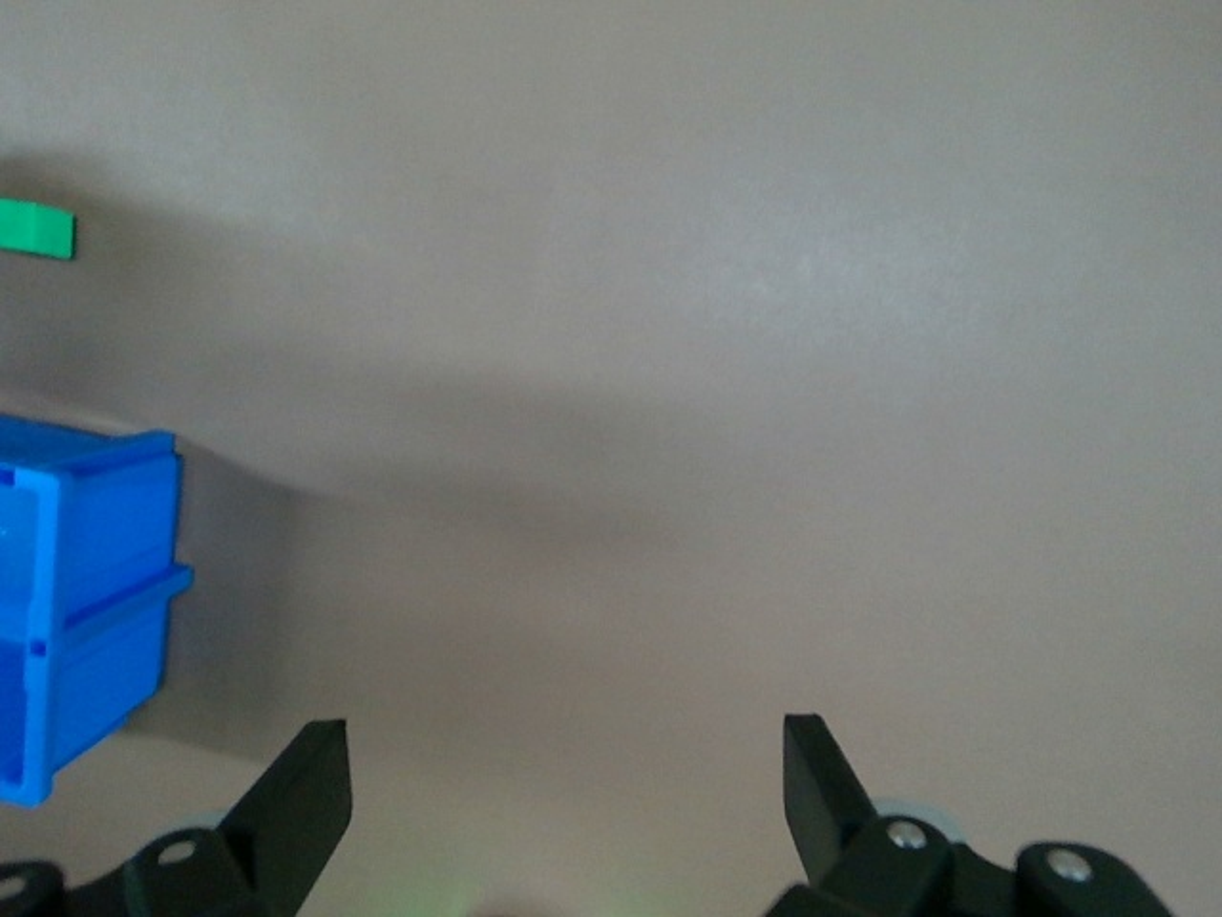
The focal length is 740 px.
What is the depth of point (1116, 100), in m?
0.495
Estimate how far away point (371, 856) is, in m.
0.677
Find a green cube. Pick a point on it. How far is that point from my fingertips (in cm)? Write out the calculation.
Where the fingertips would meet: pixel (567, 730), depth ≈ 16.4 cm
Green cube: pixel (35, 230), depth ≈ 56.4 cm
Forward = object depth - fingertip depth = 56.4 - 16.4 = 40.0 cm
Right of the fingertips ≈ -43.7 cm
Down from the fingertips ≈ -23.8 cm
Total distance = √(forward² + right² + down²) = √(40.0² + (-43.7)² + (-23.8)²) = 63.8 cm
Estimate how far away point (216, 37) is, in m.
0.557
